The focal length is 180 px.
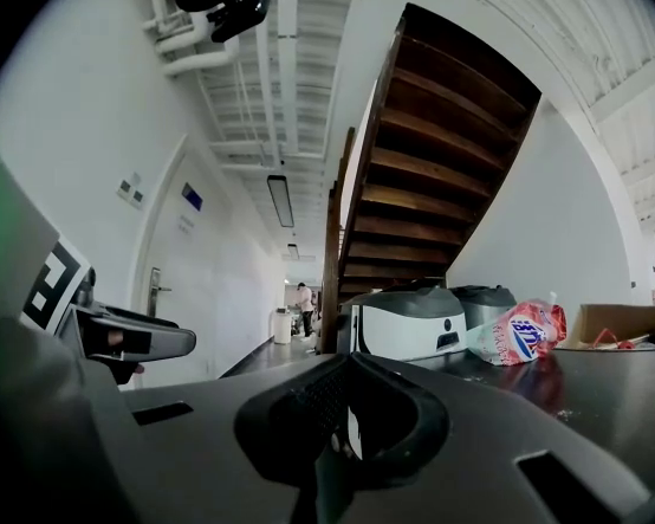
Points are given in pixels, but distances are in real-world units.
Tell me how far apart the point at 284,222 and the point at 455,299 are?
2.789m

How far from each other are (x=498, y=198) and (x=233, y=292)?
132.64 inches

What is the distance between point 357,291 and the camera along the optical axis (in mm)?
2085

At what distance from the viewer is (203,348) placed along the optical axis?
1656mm

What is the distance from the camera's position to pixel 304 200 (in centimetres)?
296.9

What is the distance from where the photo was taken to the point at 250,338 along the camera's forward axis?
3.142 m

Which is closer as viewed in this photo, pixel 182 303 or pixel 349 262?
pixel 182 303

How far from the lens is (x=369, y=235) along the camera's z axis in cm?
168.5

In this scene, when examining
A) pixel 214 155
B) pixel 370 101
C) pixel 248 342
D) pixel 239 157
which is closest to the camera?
pixel 370 101

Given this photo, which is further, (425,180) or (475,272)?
(475,272)

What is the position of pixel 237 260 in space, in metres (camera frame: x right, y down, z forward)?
(-1.342, -0.018, 2.555)

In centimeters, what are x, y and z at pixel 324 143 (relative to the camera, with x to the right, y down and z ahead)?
(-4.7, -111.3, 152.2)

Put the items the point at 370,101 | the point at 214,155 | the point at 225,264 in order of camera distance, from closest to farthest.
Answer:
the point at 370,101
the point at 214,155
the point at 225,264

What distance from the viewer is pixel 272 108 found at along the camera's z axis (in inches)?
44.43

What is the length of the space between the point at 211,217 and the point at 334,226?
1367mm

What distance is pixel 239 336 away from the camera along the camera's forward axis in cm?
264.3

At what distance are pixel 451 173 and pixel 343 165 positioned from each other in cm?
101.0

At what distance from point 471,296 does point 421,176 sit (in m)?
0.968

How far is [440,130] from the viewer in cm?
100.0

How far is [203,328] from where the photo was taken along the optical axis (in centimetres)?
169.1

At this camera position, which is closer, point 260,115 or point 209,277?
point 260,115

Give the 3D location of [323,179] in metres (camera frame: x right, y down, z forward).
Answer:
(-0.073, -1.166, 2.409)

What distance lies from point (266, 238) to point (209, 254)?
2.270 m
